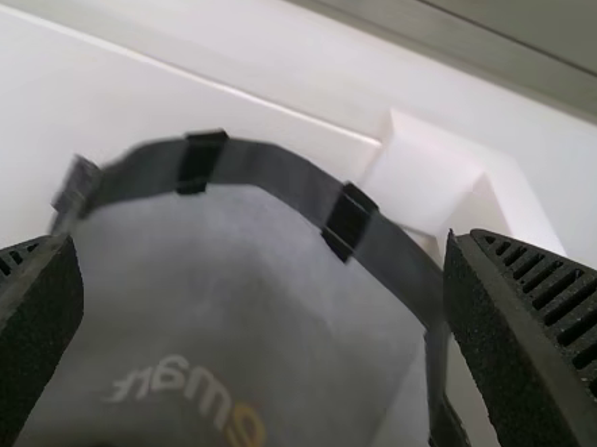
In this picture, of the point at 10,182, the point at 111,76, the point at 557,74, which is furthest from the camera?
the point at 557,74

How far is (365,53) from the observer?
467 mm

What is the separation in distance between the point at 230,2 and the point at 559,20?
0.28 meters

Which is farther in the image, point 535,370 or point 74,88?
point 74,88

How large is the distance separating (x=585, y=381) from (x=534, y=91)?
18.97 inches

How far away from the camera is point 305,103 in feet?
1.64

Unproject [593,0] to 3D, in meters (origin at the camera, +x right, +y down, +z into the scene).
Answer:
(0.250, -0.189, 0.441)

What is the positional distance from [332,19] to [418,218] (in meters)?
0.20

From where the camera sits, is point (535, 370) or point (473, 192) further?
point (473, 192)

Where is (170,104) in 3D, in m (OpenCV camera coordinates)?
(-0.078, -0.073, 0.323)

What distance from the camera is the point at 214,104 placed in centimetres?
32.3

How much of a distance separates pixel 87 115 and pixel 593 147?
1.553ft

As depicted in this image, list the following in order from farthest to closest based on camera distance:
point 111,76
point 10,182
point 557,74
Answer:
point 557,74
point 10,182
point 111,76

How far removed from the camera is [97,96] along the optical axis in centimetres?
32.3

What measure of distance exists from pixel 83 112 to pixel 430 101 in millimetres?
311

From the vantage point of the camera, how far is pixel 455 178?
33.6 centimetres

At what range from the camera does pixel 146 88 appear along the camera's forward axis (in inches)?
12.50

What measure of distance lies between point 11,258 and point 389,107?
0.44 metres

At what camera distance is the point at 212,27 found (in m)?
0.46

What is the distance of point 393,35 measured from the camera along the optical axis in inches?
17.92

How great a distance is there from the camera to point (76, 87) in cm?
31.9

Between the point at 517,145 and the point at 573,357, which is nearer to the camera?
the point at 573,357

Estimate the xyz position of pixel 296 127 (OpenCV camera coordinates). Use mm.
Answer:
(-1, -60, 330)
